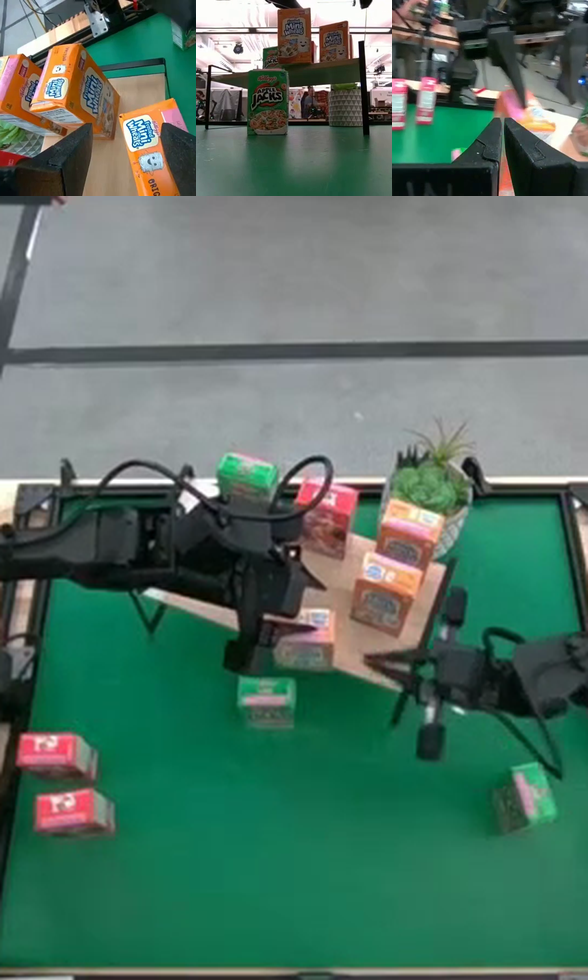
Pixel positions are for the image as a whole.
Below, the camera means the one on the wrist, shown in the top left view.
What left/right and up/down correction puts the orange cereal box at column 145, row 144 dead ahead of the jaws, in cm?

1.1 cm right and 0.9 cm down.

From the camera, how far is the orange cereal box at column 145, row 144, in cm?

11.1 cm.

